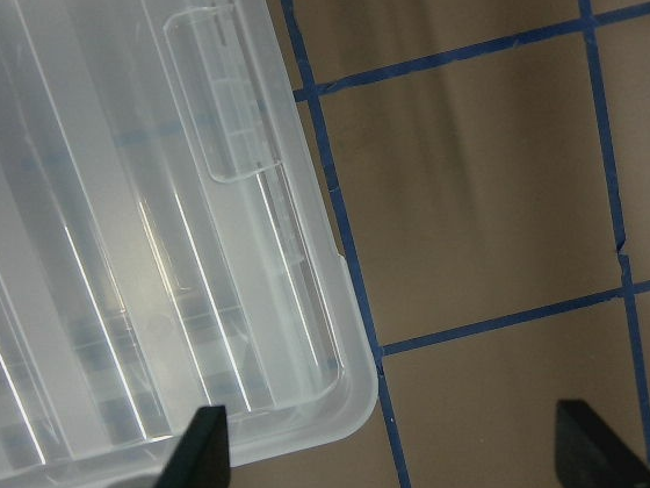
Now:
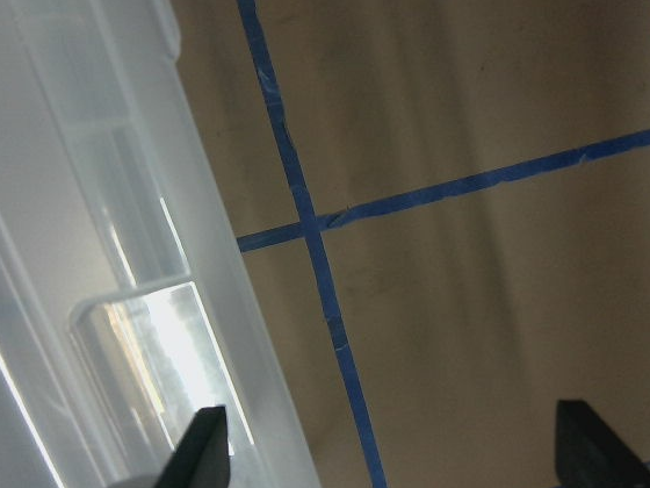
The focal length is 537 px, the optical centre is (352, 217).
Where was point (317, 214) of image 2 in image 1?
[316, 82]
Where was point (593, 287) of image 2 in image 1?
[528, 146]
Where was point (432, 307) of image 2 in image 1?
[403, 159]
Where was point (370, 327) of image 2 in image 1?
[356, 173]
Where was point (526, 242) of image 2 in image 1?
[474, 108]
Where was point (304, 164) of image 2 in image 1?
[307, 44]
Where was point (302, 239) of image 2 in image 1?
[305, 102]
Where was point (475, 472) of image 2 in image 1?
[439, 299]
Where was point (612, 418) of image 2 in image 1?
[549, 258]
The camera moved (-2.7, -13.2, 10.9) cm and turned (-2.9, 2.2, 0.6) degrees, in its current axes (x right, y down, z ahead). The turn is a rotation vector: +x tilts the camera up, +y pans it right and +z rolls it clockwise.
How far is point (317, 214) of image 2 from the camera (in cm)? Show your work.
Same point in image 1: (316, 82)
Lens distortion: small
Corrected for the turn = (316, 82) rotated by (2.9, -2.2, -0.6) degrees = (293, 53)
Shift in y = 53 - 214 = -161 px
Pixels from centre = 53 - 217 = -164 px
Depth = (focal length × move down - pixels from centre × move ahead) / shift = (537 × (-13.2) - (-164) × 10.9) / (-161) = (-7088.4 - (-1787.6)) / (-161) = -5300.8 / (-161) = 32.9 cm
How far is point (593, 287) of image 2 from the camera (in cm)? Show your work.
Same point in image 1: (528, 146)
Lens distortion: small
Corrected for the turn = (528, 146) rotated by (2.9, -2.2, -0.6) degrees = (506, 117)
Shift in y = 117 - 287 = -170 px
Pixels from centre = 117 - 217 = -100 px
Depth = (focal length × move down - pixels from centre × move ahead) / shift = (537 × (-13.2) - (-100) × 10.9) / (-170) = (-7088.4 - (-1090)) / (-170) = -5998.4 / (-170) = 35.3 cm
